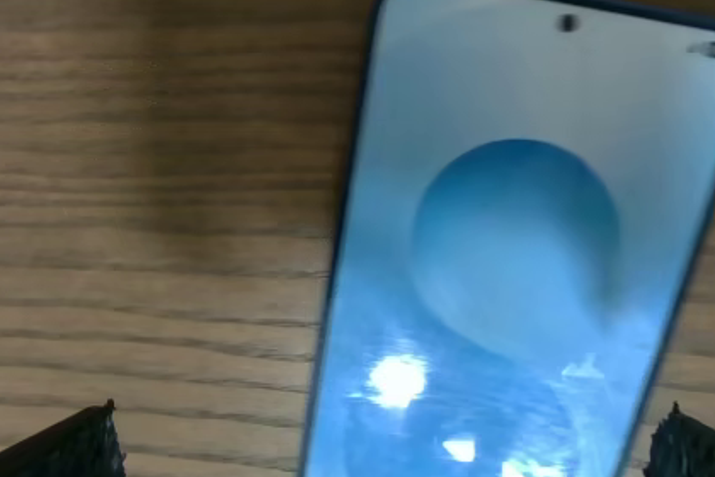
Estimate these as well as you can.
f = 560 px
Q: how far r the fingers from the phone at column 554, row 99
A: 0.072m
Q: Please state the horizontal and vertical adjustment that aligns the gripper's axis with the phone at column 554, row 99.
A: 0.033m right, 0.051m up
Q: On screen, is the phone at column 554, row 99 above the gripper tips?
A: yes
